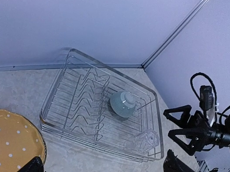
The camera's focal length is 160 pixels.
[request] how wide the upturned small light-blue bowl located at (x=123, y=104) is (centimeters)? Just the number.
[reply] 9.5
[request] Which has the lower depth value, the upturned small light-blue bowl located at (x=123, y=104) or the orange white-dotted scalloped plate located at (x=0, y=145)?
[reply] orange white-dotted scalloped plate
